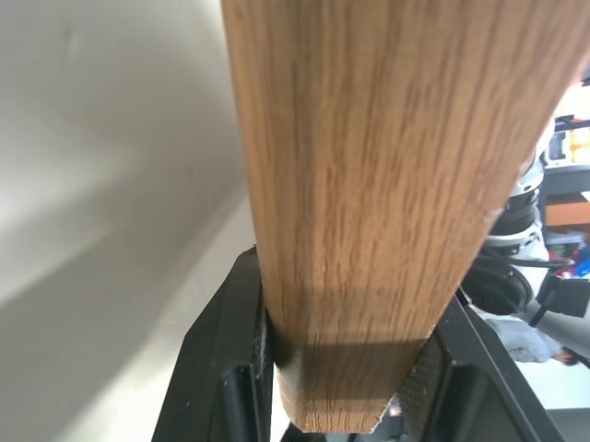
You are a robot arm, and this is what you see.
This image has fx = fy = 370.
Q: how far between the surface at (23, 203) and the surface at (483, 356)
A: Estimated: 110 millimetres.
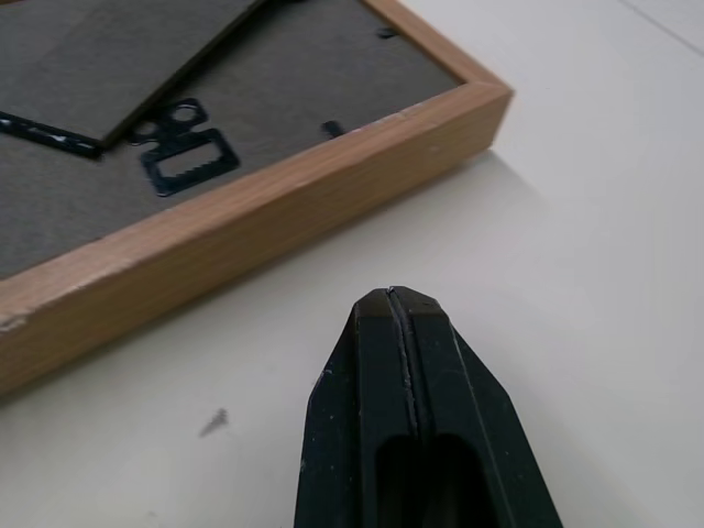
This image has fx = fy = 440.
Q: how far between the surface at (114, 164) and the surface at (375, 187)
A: Estimated: 78 millimetres.
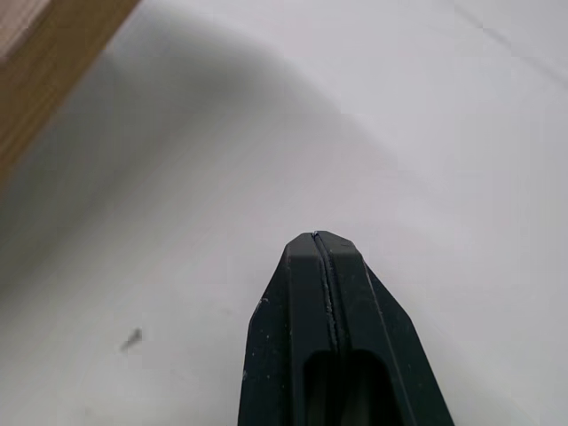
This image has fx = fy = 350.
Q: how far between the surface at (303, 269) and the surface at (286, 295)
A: Estimated: 7 millimetres.
